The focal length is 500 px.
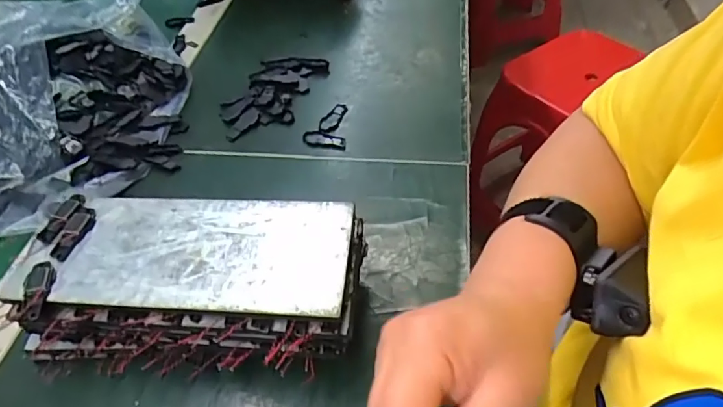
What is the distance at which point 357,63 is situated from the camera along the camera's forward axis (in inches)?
20.63

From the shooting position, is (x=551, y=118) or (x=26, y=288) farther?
(x=551, y=118)

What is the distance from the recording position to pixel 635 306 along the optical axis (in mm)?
262

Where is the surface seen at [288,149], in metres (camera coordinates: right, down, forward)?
(-0.065, -0.047, 0.435)

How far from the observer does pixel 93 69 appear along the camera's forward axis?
1.790 feet

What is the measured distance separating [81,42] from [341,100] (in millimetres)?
336

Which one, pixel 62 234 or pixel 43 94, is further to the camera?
pixel 43 94

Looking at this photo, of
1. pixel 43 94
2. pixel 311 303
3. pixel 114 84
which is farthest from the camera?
pixel 114 84

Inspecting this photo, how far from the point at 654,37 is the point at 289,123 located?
6.079ft

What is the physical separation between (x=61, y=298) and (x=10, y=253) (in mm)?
182

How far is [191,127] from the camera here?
18.41 inches

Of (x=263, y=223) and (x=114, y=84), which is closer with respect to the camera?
(x=263, y=223)

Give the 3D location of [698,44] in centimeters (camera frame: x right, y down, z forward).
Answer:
(17.9, -8.4, 27.2)

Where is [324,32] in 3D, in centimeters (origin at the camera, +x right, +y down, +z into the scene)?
(-4.4, -19.8, 57.5)

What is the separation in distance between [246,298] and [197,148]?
0.738 ft

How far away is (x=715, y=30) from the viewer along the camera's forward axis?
26.3 centimetres

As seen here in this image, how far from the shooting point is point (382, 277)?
33.9 cm

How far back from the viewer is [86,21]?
0.565 m

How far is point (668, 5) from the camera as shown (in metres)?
1.929

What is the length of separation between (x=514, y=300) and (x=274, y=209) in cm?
15.1

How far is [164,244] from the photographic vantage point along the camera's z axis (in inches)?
11.70

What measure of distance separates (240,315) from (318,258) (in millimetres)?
53

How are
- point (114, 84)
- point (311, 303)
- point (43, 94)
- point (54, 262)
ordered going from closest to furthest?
1. point (311, 303)
2. point (54, 262)
3. point (43, 94)
4. point (114, 84)
